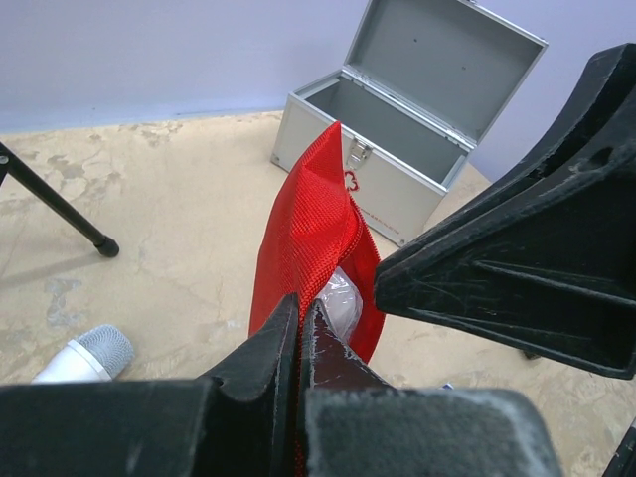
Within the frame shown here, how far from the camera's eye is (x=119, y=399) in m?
0.033

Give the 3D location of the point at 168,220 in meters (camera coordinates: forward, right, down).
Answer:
(0.469, -0.189, -0.026)

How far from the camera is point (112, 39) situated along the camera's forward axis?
1.650ft

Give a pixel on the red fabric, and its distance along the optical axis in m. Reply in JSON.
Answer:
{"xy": [310, 224], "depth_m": 0.150}

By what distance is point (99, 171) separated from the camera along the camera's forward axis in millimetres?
484

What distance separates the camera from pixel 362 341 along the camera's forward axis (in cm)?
18.6

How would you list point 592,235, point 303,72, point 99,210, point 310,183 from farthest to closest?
point 303,72 > point 99,210 > point 310,183 > point 592,235

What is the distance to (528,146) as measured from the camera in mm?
742

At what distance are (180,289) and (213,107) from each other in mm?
377

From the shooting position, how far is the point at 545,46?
0.497m

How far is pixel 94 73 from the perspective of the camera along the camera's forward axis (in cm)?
51.9

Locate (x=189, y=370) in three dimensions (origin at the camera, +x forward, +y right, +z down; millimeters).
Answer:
(363, -127, 121)

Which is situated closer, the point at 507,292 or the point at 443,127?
the point at 507,292

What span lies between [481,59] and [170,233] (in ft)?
1.602

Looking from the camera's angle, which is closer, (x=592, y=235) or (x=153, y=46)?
(x=592, y=235)

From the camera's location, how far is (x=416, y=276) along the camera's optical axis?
12.8 centimetres

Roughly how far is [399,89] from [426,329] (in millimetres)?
389

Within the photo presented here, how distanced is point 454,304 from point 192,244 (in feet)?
1.263
